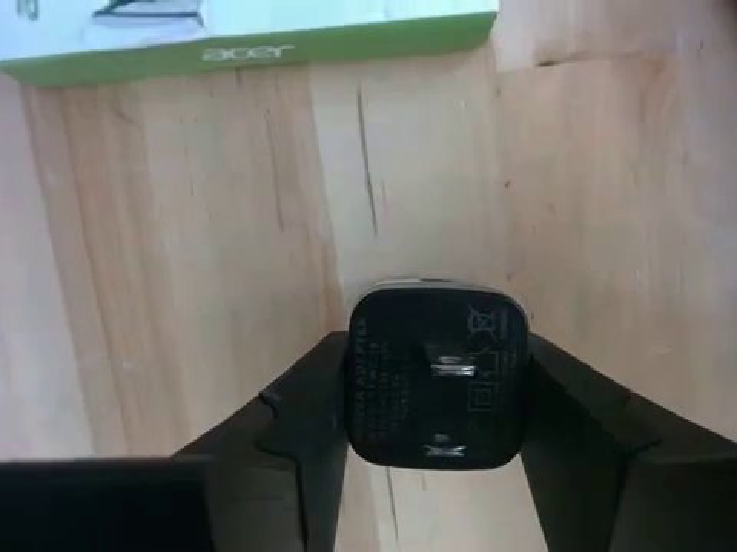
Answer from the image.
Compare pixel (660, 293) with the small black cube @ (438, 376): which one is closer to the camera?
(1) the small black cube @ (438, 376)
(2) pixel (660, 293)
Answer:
1
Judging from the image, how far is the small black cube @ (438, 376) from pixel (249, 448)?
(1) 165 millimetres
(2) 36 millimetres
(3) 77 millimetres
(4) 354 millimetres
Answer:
2
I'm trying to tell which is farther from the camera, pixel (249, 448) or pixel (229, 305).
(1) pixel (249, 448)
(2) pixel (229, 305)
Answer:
2
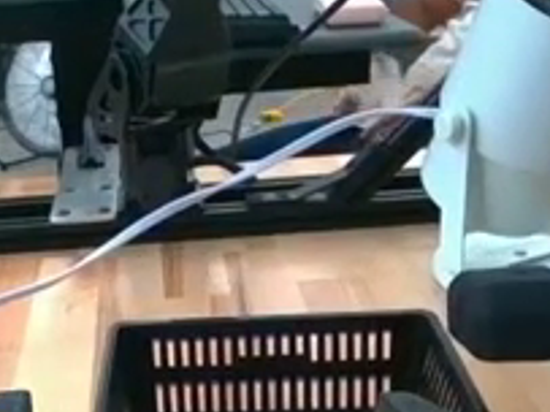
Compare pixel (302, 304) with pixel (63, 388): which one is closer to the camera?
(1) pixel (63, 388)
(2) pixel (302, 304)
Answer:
1
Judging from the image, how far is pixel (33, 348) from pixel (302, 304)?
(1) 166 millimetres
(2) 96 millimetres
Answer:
1
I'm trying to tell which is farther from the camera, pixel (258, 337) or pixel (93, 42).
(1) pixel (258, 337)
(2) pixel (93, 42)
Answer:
2
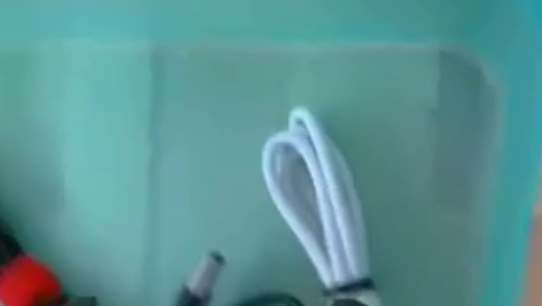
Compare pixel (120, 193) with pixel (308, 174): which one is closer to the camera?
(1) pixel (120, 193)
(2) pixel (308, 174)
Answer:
2
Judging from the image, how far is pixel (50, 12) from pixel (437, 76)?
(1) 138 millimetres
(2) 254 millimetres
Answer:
1
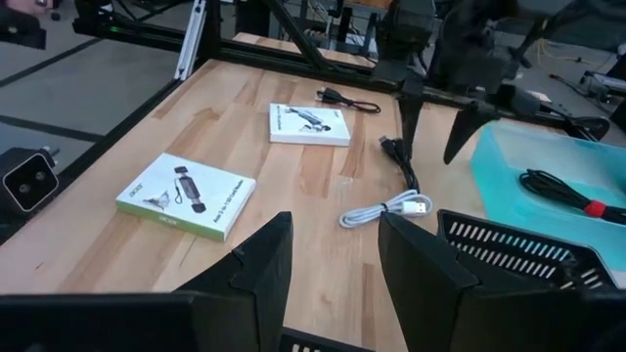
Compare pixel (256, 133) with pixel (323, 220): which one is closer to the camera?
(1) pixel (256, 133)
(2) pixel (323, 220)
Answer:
2
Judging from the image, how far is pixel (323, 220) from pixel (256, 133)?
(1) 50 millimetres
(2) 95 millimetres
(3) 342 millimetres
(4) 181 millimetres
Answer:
4
